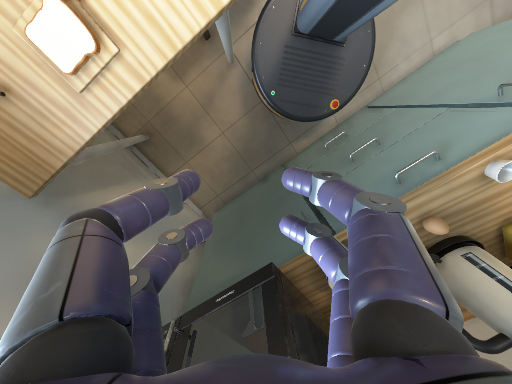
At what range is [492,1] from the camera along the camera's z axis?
102.2 cm

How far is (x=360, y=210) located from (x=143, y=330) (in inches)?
4.25

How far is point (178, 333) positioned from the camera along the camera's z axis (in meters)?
0.51

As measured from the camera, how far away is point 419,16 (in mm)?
1027

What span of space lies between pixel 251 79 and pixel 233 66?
0.12m

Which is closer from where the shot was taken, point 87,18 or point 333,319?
point 333,319

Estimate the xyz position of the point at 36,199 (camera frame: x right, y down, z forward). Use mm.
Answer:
(-743, 25, 612)

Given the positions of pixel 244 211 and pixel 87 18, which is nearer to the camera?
pixel 87 18

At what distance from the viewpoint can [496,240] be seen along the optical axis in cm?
53.9

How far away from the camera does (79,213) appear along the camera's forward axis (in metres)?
0.08

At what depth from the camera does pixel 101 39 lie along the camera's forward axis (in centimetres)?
39.7

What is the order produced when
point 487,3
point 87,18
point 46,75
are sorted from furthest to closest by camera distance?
point 487,3 > point 46,75 > point 87,18

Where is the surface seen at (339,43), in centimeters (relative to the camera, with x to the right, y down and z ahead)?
(38.5, -68.4, 83.4)

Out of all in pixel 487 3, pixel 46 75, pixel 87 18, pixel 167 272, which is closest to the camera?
pixel 167 272

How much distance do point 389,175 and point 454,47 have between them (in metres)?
1.07

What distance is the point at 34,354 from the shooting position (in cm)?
3.2

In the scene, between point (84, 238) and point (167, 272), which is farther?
point (167, 272)

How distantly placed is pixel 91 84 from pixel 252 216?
760 millimetres

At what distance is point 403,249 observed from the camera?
54 millimetres

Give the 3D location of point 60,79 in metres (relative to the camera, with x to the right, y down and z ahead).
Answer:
(-0.464, -0.267, 0.429)

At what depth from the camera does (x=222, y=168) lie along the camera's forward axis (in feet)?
4.32

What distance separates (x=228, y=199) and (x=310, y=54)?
102.3cm

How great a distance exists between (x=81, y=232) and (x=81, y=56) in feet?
1.83
